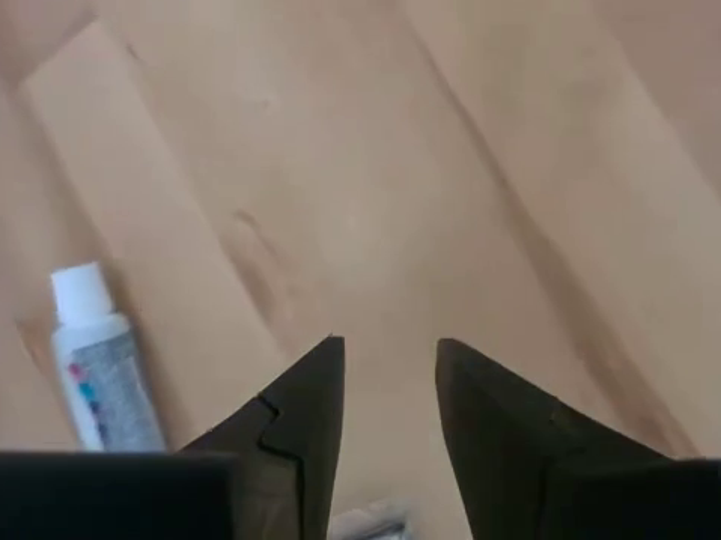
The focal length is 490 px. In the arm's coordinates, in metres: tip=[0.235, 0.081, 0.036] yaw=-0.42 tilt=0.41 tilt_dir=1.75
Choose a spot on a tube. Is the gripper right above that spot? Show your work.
Tube: at (103, 367)
Going straight down, the gripper lands at: (422, 327)
Offset right in the picture ≈ -0.105 m
Offset up in the picture ≈ -0.015 m
Picture right, in the arm's axes = (cos(yaw), sin(yaw)) = (cos(-0.42), sin(-0.42)) = (0.913, -0.408)
Picture up, in the arm's axes = (-sin(yaw), cos(yaw)) = (0.408, 0.913)
Move = offset right × picture right + offset up × picture up = -0.105 × (0.913, -0.408) + (-0.015) × (0.408, 0.913) = (-0.102, 0.029) m
New position = tip + move = (0.235, 0.081) + (-0.102, 0.029) = (0.133, 0.110) m
Length of the move = √((-0.102)² + 0.029²) = 0.106 m
Lined up (within 0.02 m)? 0.106 ≥ 0.02, so no
